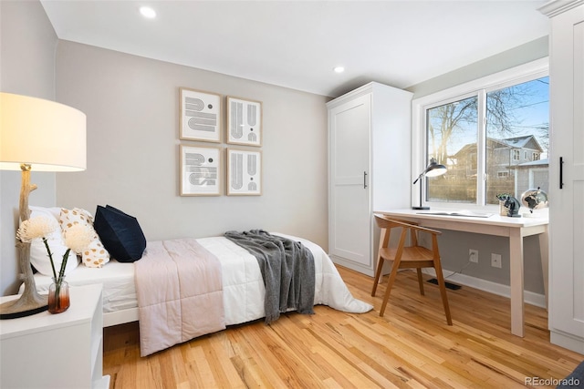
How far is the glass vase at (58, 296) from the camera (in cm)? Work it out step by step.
Opposite edges: (62, 279), (62, 312)
True size ≈ 12.8 cm
Size in pixels = 312 - 279 = 33 px
Focal length ≈ 270 px
Depth = focal length × true size / size in pixels = 270 × 12.8 / 33 = 104.7 cm
